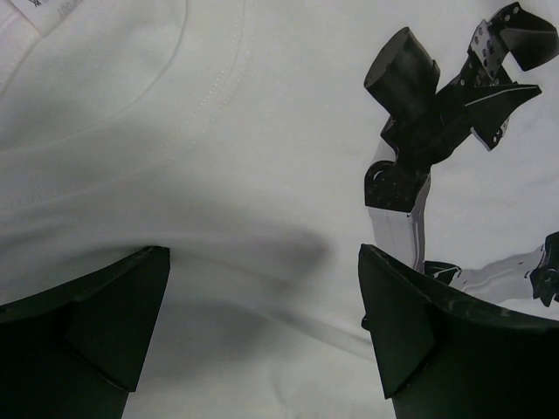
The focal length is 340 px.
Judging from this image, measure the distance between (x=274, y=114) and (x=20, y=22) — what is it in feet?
0.308

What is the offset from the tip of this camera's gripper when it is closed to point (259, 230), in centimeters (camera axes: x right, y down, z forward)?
(-0.1, -0.8, 1.2)

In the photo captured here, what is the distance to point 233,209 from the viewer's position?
0.154m

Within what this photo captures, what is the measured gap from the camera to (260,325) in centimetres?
17.5

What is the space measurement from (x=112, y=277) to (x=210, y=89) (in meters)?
0.080

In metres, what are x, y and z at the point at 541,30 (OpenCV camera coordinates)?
(0.155, -0.105, 0.196)

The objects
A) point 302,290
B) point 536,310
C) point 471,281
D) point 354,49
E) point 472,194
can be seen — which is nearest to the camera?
point 354,49

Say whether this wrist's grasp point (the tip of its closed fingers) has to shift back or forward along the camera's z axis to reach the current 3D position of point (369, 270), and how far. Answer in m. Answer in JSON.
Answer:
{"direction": "back", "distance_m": 0.020}

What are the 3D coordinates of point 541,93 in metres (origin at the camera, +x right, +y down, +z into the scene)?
(0.167, -0.074, 0.211)

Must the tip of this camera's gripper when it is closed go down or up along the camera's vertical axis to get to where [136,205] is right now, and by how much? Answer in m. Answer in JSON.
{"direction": "up", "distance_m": 0.020}

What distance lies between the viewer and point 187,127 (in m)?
0.137

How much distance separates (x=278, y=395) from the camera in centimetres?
19.2

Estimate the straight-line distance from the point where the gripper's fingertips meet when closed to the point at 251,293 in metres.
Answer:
0.030

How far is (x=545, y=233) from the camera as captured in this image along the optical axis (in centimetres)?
25.3

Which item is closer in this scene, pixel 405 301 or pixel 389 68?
pixel 405 301

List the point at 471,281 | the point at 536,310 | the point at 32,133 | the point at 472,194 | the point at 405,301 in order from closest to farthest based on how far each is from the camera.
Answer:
the point at 405,301 → the point at 32,133 → the point at 472,194 → the point at 471,281 → the point at 536,310

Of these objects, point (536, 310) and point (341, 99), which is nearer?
point (341, 99)

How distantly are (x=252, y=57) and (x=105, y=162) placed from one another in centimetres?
7.2

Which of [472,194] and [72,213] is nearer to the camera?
[72,213]

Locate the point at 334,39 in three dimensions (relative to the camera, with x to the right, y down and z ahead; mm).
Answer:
(27, -77, 152)

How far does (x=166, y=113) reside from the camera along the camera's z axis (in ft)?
0.435

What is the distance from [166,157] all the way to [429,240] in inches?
6.24

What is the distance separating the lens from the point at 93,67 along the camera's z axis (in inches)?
4.77

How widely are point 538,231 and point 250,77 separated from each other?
0.241 m

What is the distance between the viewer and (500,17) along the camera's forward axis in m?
0.183

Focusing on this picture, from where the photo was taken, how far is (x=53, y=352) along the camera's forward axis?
0.247 feet

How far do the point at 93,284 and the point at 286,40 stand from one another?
0.119 metres
